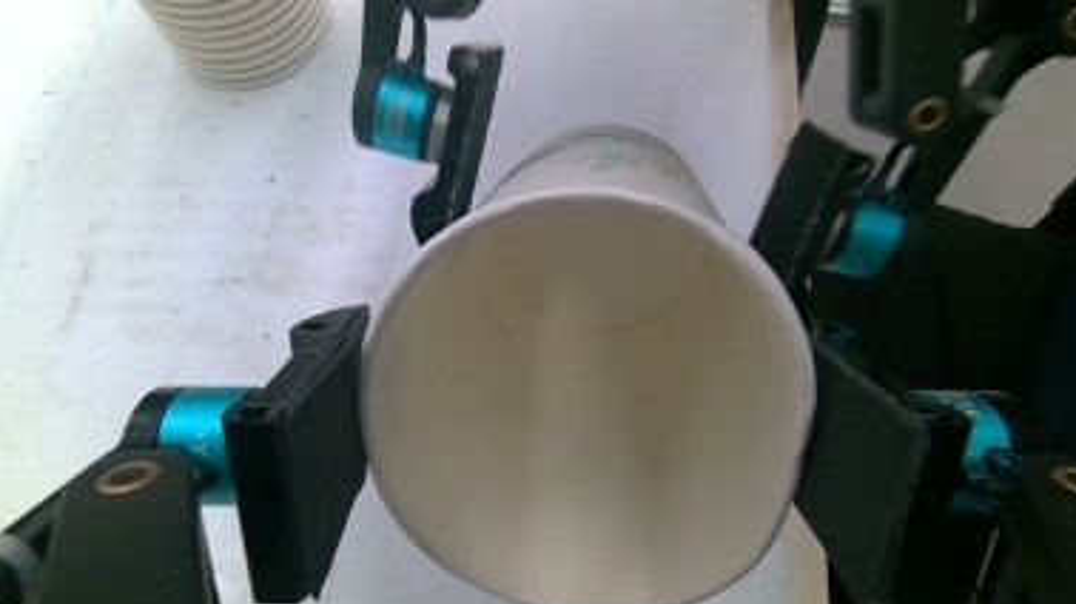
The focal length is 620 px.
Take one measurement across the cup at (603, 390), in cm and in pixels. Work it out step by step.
Actual span ≈ 6.3 cm
Opposite edges: (415, 539), (764, 264)
Span in the image = √((764 − 415)² + (539 − 264)²) = 444 px
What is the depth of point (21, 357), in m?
0.228
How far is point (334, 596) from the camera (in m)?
0.192
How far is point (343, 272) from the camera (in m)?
0.233
